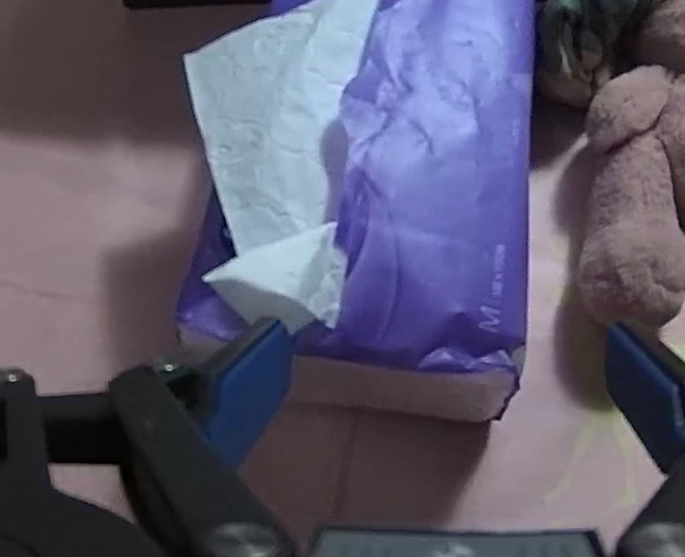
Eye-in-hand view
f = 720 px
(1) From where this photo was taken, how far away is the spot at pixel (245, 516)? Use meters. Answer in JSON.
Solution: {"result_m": 0.071}
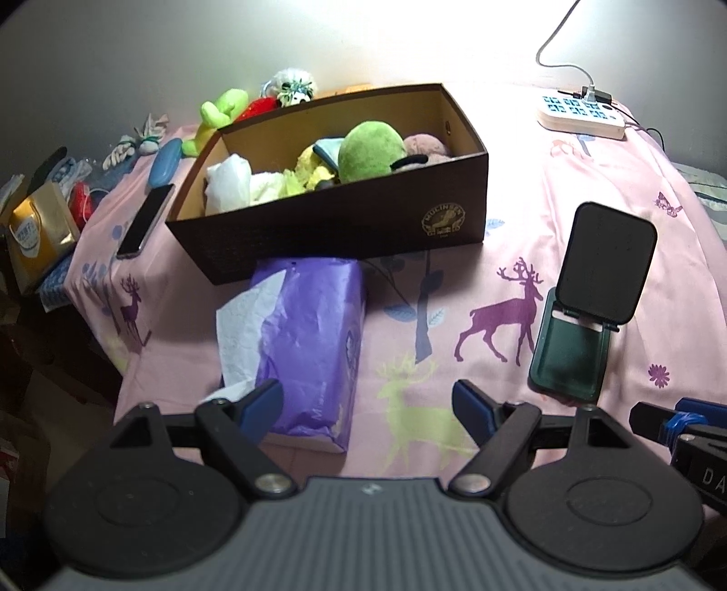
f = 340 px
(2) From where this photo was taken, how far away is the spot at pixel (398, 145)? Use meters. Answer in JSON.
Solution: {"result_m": 0.324}
